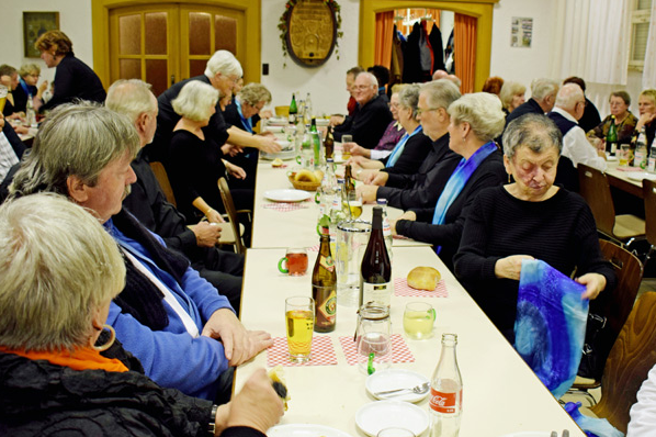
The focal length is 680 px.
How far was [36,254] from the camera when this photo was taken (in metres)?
1.13

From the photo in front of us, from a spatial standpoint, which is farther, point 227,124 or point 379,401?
point 227,124

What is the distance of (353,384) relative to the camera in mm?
1707

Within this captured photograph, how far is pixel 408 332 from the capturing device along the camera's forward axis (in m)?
1.98

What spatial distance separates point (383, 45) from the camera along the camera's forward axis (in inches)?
389

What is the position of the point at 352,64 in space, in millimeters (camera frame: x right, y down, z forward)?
(360, -2244, 9772)

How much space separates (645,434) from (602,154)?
505 cm

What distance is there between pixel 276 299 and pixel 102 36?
8.19 metres

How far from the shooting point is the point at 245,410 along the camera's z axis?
1.39 meters

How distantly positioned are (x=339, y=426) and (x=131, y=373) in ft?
1.74

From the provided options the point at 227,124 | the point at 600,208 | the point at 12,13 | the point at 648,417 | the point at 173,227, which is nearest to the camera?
the point at 648,417

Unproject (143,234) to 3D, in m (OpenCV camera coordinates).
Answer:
(-0.59, 0.05, 2.20)

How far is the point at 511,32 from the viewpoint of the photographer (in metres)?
9.86

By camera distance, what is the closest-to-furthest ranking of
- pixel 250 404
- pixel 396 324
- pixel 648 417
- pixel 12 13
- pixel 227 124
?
1. pixel 250 404
2. pixel 648 417
3. pixel 396 324
4. pixel 227 124
5. pixel 12 13

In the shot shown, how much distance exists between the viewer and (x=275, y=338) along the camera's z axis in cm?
198

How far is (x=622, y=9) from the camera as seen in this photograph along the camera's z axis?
314 inches

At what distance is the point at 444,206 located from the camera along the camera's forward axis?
3255 millimetres

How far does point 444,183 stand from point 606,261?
120 cm

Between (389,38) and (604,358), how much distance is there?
8.06 m

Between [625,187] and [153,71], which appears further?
[153,71]

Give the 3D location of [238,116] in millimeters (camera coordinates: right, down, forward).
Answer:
(-897, -1022, 6815)

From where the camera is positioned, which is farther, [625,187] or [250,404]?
[625,187]

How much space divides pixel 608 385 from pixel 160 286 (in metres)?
1.43
